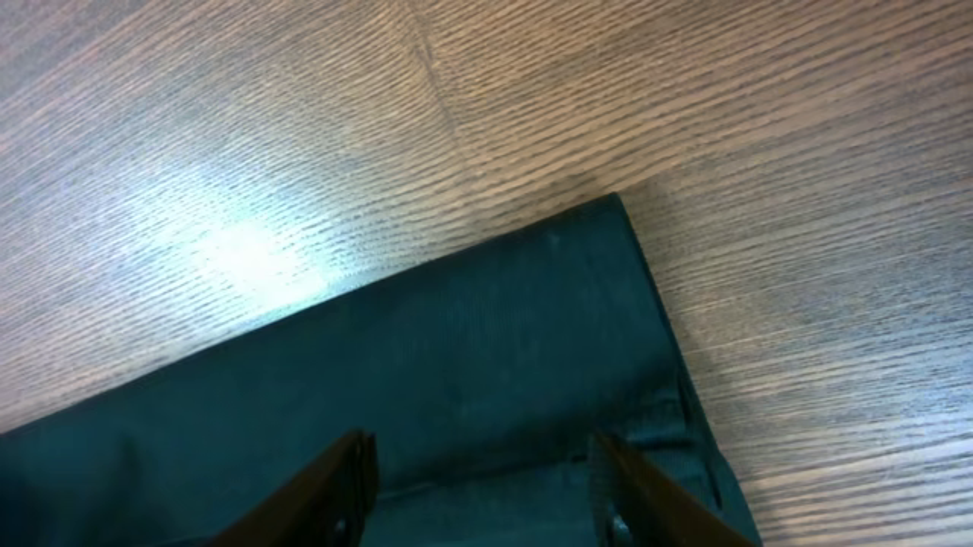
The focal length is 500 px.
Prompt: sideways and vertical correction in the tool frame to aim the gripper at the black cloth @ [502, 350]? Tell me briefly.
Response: Go 0.3 inches to the right and 1.4 inches down.

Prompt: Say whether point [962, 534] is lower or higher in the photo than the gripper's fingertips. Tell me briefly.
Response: Point [962, 534] is lower in the photo.

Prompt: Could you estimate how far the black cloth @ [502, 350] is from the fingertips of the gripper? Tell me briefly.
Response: The gap is 3.9 inches.

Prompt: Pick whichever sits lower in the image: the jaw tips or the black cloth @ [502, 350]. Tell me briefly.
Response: The jaw tips are lower in the image.

